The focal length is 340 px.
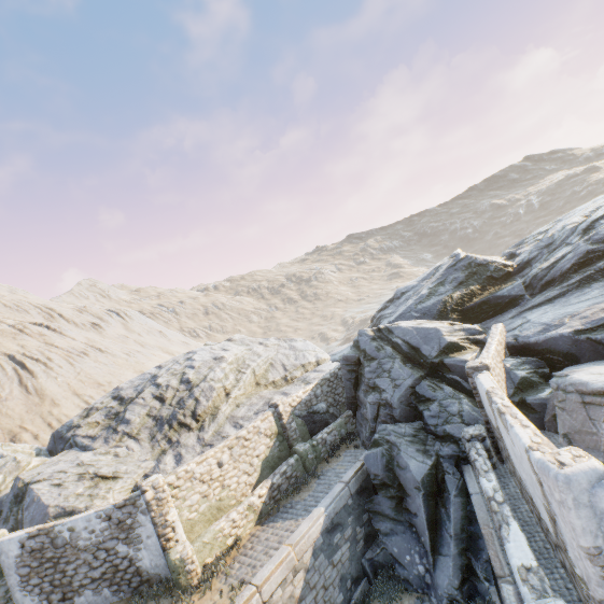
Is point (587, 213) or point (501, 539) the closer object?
point (501, 539)

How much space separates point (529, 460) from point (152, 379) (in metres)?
22.9

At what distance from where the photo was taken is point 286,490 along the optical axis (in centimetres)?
1387

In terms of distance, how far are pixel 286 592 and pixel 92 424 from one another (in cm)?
1599

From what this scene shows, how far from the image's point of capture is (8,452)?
19.1 meters

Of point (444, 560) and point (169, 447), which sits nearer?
point (444, 560)

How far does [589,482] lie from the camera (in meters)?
4.75

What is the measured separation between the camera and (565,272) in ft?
52.7

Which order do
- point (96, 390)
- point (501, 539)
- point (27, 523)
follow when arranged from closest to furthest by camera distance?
point (501, 539) < point (27, 523) < point (96, 390)

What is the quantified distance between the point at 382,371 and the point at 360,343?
2350 millimetres

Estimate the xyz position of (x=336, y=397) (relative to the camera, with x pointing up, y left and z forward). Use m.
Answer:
(-5.24, -1.92, 18.71)

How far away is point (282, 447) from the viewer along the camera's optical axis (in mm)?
15331

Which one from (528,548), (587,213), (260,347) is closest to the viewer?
(528,548)

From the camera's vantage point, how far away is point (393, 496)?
12503 mm

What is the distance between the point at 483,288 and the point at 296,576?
16858 millimetres

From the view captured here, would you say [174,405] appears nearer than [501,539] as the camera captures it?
No

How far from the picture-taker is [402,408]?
13557 mm

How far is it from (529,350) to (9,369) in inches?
2029

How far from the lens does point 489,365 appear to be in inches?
413

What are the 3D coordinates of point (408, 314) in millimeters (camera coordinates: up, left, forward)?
(-741, -5992, 19034)

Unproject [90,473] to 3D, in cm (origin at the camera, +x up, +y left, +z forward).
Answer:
(-757, 928, 1556)

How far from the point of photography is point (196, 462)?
12.6 m

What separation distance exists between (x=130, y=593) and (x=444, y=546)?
1017 centimetres
